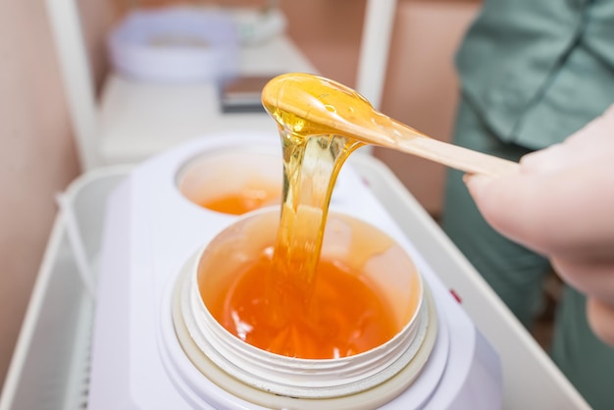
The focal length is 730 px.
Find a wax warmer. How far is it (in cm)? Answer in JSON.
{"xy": [221, 363], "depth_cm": 29.9}
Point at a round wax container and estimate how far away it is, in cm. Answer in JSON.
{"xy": [232, 179], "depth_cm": 42.3}
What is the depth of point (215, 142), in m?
0.419
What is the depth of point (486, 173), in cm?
26.9
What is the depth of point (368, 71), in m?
0.491
